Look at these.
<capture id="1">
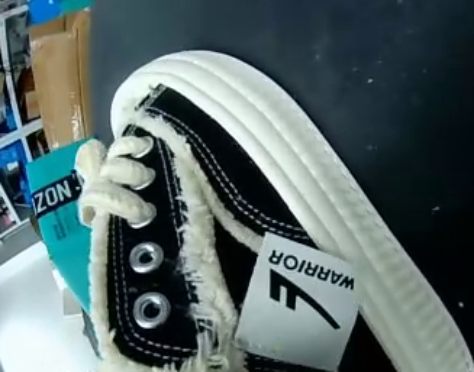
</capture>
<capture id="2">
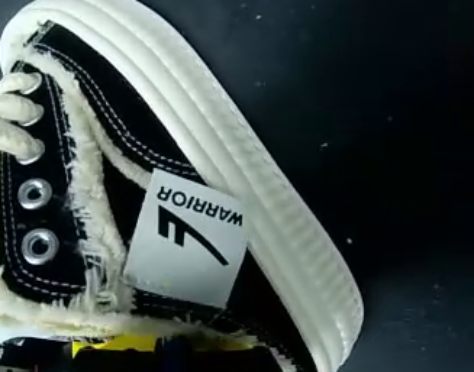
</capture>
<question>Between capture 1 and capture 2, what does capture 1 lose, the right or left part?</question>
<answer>right</answer>
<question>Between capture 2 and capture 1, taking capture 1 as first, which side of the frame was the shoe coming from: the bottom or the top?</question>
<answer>the bottom</answer>
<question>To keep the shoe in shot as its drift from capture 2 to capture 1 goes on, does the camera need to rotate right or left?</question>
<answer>right</answer>
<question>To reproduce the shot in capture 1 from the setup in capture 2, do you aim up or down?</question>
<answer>up</answer>
